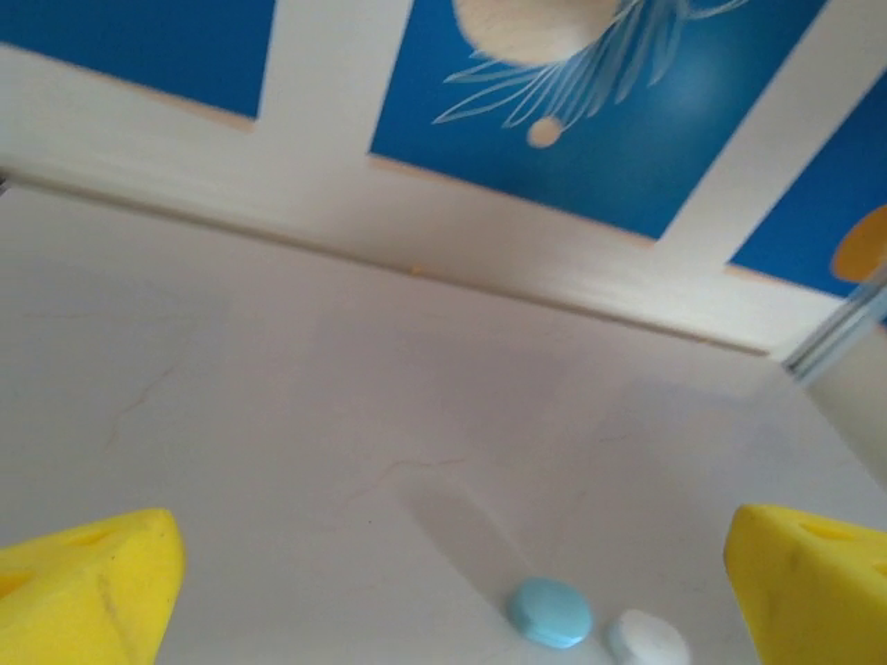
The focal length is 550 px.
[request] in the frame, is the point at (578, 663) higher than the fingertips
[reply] no
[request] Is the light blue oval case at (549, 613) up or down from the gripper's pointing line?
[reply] down
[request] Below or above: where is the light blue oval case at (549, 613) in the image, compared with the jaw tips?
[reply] below
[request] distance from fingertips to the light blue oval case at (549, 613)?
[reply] approximately 0.353 m
